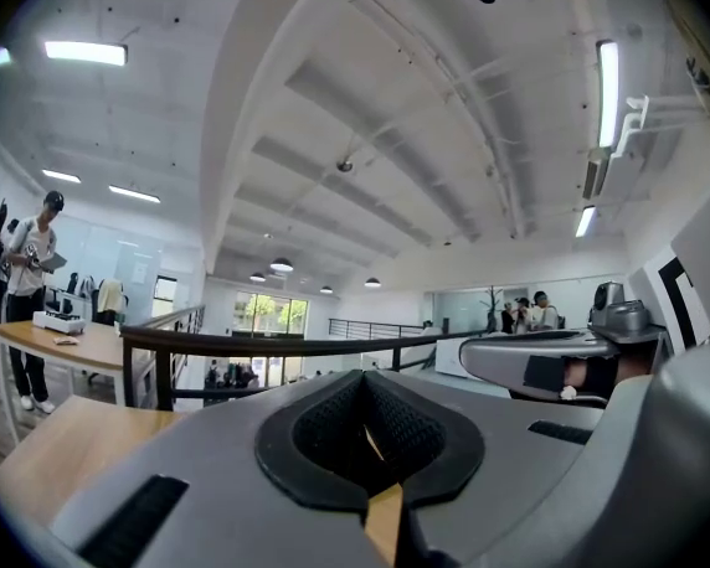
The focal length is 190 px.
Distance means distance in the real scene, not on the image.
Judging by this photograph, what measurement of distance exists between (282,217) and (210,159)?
3753mm

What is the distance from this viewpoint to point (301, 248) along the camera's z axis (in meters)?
6.290

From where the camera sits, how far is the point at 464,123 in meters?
1.617

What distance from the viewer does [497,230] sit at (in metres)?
4.444

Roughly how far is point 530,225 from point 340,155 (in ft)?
16.028

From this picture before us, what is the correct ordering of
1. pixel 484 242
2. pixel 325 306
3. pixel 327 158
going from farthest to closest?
pixel 325 306
pixel 484 242
pixel 327 158

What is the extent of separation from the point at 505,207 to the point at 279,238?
19.826 ft

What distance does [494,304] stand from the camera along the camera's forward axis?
8.490ft

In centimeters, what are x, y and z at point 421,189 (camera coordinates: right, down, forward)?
(122.0, -175.1, 312.5)

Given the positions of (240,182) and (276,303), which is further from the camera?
(276,303)

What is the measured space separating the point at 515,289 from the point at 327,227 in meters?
5.605

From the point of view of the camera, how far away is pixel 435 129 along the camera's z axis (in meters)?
2.062

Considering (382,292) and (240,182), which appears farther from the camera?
(382,292)

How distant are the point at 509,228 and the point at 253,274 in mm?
7912

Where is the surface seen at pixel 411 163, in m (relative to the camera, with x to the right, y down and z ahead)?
(0.967, -2.087, 2.820)

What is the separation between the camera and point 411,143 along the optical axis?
7.889 feet

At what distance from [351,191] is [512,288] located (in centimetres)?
488.8

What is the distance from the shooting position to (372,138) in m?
2.261

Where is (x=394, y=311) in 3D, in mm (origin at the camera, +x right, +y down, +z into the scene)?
(1340, 965, 6342)

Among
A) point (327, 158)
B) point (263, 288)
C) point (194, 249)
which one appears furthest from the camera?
point (263, 288)

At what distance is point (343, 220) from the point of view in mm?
5048

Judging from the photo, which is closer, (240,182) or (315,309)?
(240,182)

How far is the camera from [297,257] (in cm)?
666.0
